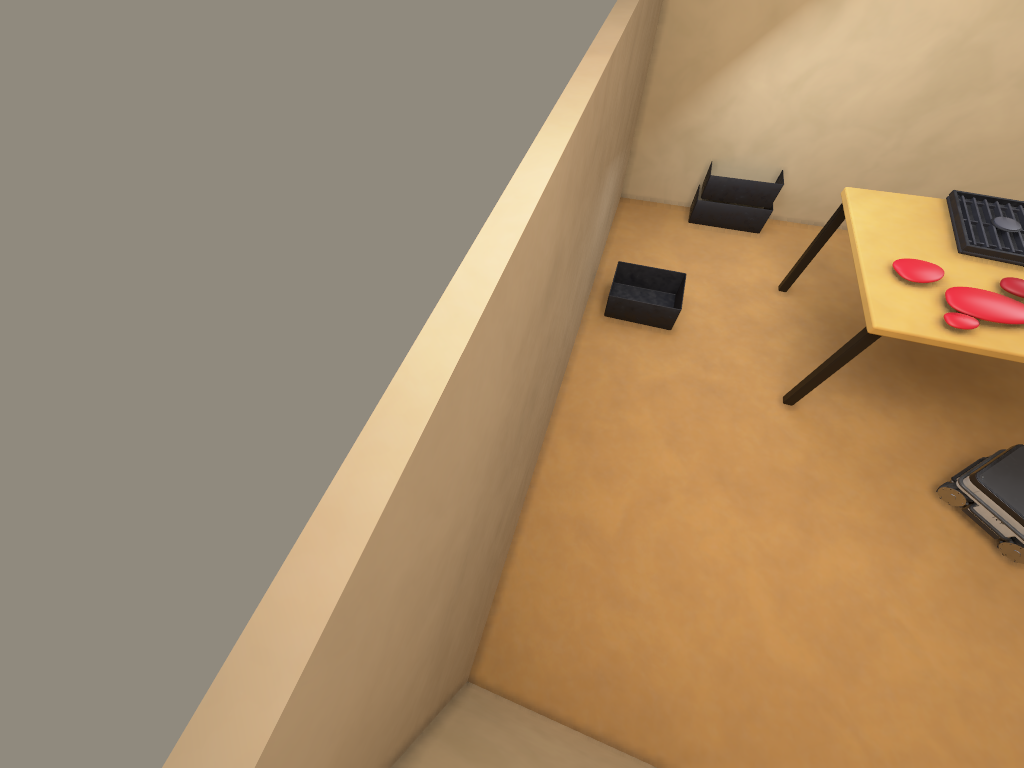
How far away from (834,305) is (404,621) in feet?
11.48

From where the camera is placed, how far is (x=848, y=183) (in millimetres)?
2900

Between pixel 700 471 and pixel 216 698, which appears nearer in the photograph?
pixel 216 698

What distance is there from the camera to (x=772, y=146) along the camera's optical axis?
2.86 meters

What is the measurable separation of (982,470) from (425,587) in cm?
276.9

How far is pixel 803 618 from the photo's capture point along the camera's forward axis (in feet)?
5.75

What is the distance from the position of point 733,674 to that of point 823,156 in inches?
139.97

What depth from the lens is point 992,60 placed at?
218.5 centimetres

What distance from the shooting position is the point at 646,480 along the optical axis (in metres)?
2.13

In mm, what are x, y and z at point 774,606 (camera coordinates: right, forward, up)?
(1278, 1783, -1083)

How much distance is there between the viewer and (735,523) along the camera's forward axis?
198.7 centimetres

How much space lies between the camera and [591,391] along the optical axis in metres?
2.46

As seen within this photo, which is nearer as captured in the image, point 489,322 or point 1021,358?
point 489,322

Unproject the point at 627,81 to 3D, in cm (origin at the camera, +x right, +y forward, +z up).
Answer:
(53.3, 168.9, 139.5)

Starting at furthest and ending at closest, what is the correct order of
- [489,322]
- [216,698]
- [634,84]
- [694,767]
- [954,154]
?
[954,154]
[634,84]
[694,767]
[489,322]
[216,698]

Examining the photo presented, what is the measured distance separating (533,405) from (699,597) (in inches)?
52.80

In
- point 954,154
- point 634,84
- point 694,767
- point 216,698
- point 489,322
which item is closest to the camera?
point 216,698

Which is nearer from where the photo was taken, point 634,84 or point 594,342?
point 634,84

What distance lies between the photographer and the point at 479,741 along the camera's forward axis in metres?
1.08

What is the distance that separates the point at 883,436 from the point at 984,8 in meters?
2.45

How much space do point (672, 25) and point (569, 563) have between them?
352.7cm

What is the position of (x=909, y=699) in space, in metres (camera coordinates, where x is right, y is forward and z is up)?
(1.721, 1.586, -1.366)

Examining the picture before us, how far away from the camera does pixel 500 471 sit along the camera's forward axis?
1122 mm
